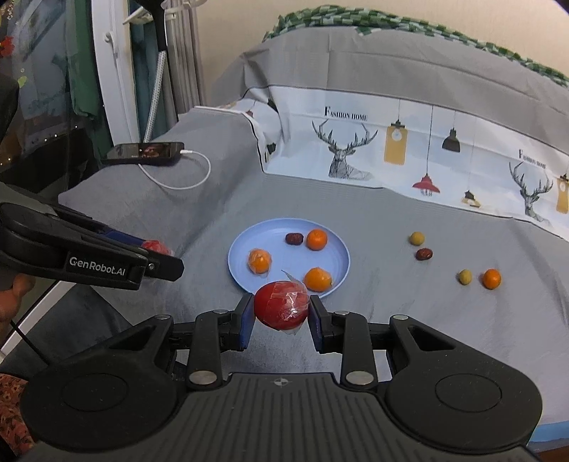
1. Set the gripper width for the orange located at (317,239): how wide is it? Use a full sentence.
The width across the orange located at (317,239) works out to 3.8 cm.
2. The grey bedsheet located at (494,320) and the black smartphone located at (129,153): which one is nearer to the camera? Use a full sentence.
Between the black smartphone located at (129,153) and the grey bedsheet located at (494,320), the nearer to the camera turns out to be the grey bedsheet.
